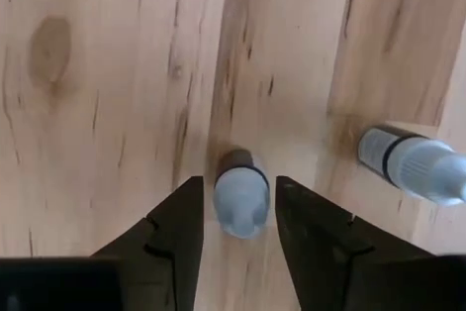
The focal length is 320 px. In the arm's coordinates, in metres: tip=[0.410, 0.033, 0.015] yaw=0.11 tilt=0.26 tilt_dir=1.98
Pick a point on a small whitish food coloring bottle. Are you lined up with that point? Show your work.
Small whitish food coloring bottle: at (240, 192)
Spot straight below the gripper: (240, 188)
Error right in the picture: about 0.000 m
Error up in the picture: about 0.002 m
Picture right, in the arm's axes = (cos(yaw), sin(yaw)) = (cos(0.11), sin(0.11)) = (0.994, 0.110)
Picture up, in the arm's axes = (-sin(yaw), cos(yaw)) = (-0.110, 0.994)
Move = error right * picture right + error up * picture up = 0.000 * (0.994, 0.110) + 0.002 * (-0.110, 0.994) = (0.000, 0.002) m
Goal = tip + move = (0.410, 0.033) + (0.000, 0.002) = (0.410, 0.035) m
Distance to move = sqrt(0.000^2 + 0.002^2) = 0.002 m
Lined up (within 0.02 m)? 0.002 < 0.02, so yes
